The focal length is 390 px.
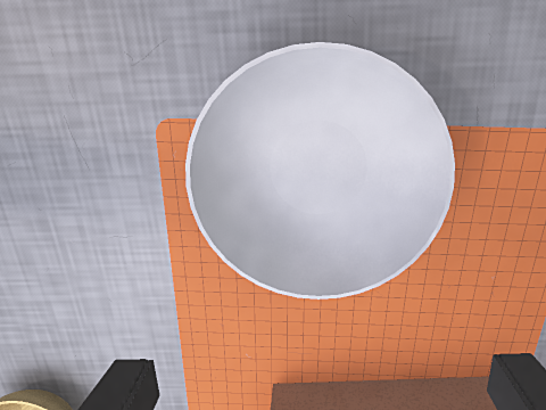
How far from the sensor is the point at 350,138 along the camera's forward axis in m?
0.294

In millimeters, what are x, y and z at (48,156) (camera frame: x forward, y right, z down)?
(329, -178, -39)

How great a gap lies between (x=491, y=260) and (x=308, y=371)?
8.04 inches

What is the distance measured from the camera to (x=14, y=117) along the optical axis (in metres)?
0.320

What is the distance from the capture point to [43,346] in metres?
0.406

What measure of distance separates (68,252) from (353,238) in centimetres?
25.0

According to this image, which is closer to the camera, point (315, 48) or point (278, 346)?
point (315, 48)

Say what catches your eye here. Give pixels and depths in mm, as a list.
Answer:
- bowl [320, 170]: 306 mm

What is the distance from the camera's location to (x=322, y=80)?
0.269 meters

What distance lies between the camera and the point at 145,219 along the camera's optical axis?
34.2 cm

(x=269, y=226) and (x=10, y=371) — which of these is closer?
(x=269, y=226)

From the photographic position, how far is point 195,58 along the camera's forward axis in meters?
0.289

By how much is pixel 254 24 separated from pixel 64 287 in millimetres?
287

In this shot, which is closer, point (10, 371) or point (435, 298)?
point (435, 298)

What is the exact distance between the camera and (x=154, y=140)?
1.034ft

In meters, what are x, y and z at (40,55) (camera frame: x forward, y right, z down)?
(0.300, -0.168, -0.109)

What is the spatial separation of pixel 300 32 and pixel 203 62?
74 mm

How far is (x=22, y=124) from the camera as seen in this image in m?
0.321
